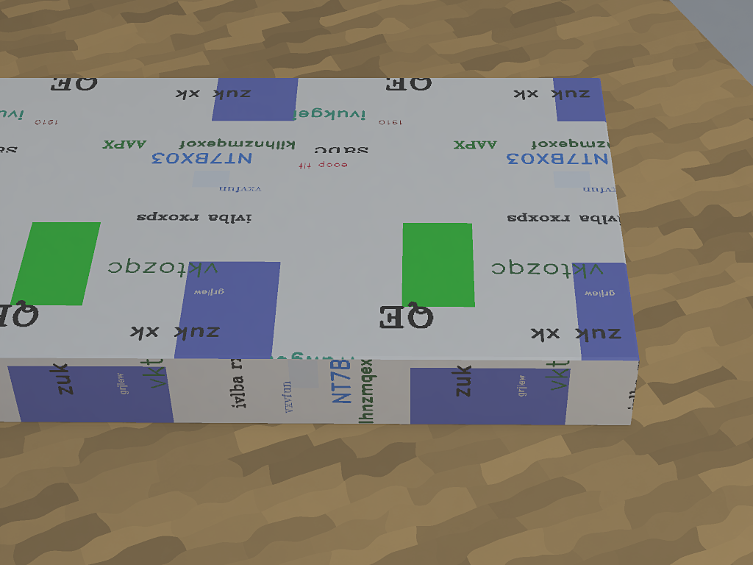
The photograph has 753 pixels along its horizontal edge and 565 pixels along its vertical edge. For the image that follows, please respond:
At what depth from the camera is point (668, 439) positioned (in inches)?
21.09

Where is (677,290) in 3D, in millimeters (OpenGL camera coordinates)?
(112, -3, -589)

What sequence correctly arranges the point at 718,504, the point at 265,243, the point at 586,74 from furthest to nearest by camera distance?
1. the point at 586,74
2. the point at 265,243
3. the point at 718,504

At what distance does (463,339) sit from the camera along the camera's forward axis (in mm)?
525

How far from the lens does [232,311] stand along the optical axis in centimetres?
53.7

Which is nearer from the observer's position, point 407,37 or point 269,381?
point 269,381

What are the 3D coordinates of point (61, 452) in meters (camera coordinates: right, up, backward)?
(-0.106, -0.057, -0.535)

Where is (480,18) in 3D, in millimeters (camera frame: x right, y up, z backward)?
(47, 120, -722)

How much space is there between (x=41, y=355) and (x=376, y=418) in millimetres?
114

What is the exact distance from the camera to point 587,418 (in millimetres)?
538

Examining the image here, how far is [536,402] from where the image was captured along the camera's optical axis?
53.3 cm

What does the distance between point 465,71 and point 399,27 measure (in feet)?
0.147

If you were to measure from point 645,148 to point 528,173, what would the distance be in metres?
0.084

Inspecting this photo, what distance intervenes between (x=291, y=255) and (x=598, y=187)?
0.117 m

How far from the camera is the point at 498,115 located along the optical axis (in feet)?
2.016

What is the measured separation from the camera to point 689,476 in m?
0.524

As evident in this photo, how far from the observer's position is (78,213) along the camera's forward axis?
0.575m

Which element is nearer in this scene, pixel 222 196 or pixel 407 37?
pixel 222 196

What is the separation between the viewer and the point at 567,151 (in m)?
0.597

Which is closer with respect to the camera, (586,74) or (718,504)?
(718,504)

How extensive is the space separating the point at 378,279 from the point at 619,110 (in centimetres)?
17.5

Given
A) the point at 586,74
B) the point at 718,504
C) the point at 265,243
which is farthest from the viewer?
the point at 586,74

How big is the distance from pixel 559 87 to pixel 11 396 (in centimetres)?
24.5
